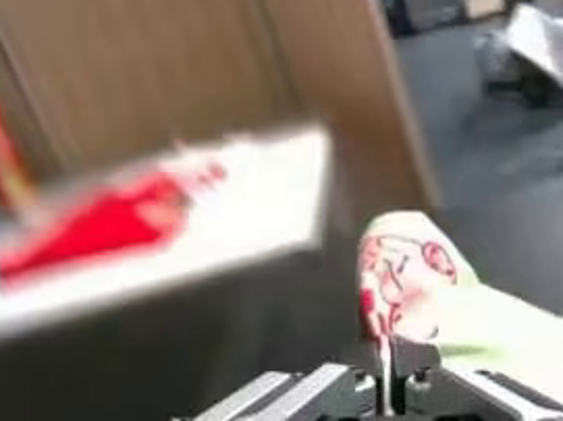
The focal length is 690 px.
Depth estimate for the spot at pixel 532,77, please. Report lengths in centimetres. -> about 333.9 centimetres
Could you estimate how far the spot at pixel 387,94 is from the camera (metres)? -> about 1.021 metres
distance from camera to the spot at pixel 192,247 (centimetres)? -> about 75.5 centimetres
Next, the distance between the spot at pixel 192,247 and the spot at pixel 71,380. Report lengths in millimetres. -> about 220 millimetres
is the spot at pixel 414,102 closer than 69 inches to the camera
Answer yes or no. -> no
